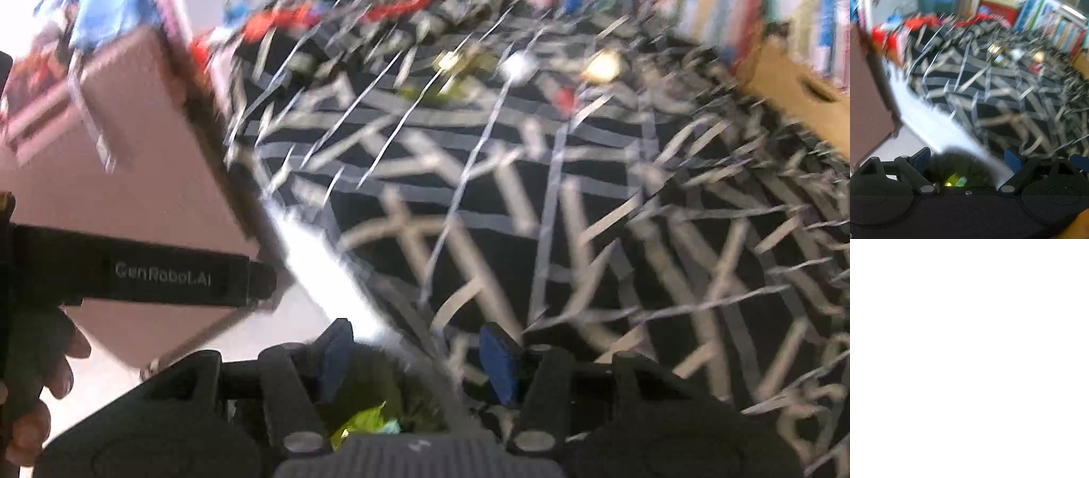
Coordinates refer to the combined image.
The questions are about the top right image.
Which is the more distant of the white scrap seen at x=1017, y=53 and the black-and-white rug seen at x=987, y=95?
white scrap
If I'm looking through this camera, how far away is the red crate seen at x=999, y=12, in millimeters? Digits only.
546
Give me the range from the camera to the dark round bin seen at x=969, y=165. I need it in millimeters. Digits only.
500
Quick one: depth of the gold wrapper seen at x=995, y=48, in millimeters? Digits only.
379
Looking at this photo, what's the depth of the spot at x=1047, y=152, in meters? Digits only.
0.234
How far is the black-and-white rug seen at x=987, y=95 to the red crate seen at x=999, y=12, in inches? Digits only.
23.1
